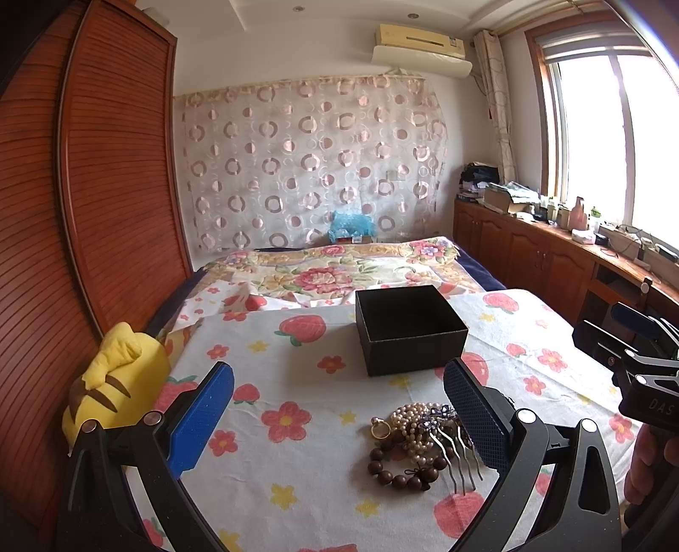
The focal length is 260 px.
the metal comb at [456, 450] camera distance	0.203 metres
the flowered cloth at [297, 467] camera distance	0.205 metres
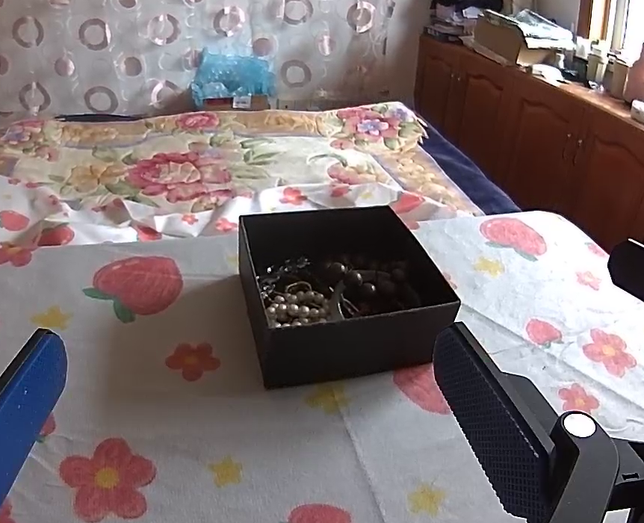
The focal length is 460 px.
the black open box at [346, 291] camera distance	0.333 metres
the floral blanket at [193, 163] camera distance	1.177 metres
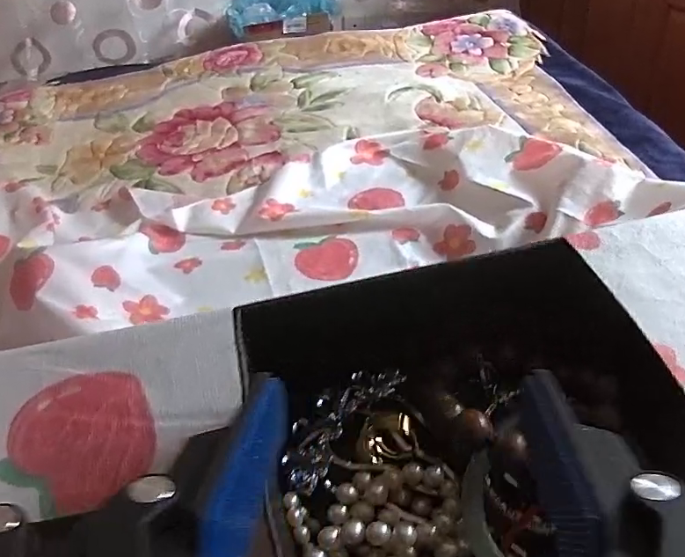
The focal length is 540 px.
the black box at [613, 346] camera distance	0.171 metres
the point at [246, 296] camera distance	0.623 metres
